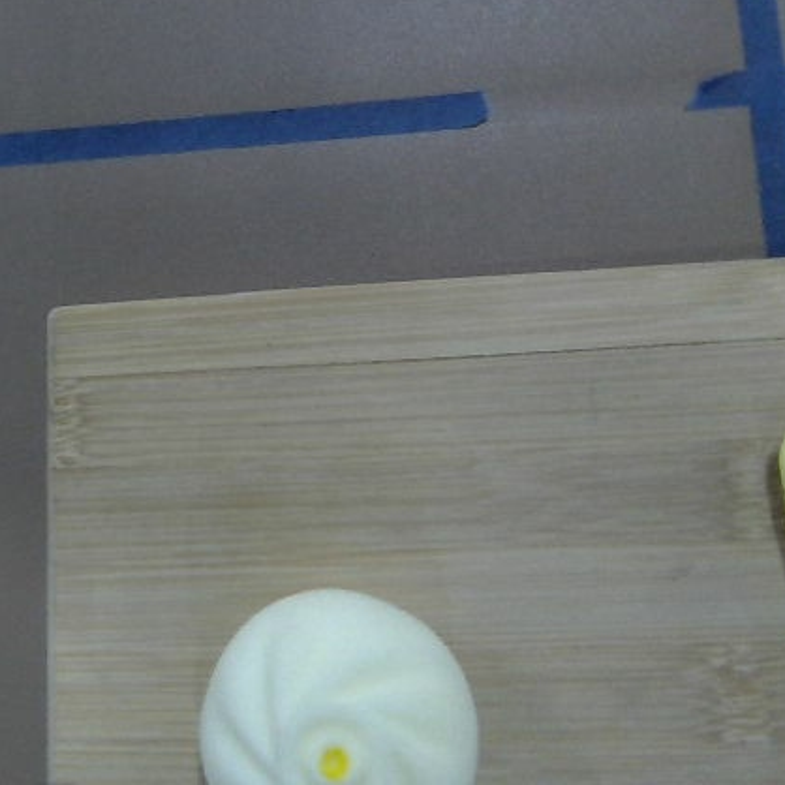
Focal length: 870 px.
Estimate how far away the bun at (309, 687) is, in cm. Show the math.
Real span ≈ 5.6 cm
Endpoints: (207, 687), (468, 687)
Span in the image = 468 - 207 = 261 px
Depth = focal length * real span / span in the image = 870 * 5.6 / 261 = 18.7 cm
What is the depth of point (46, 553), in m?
0.233
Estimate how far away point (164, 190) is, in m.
0.243
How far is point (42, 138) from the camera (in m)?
0.250
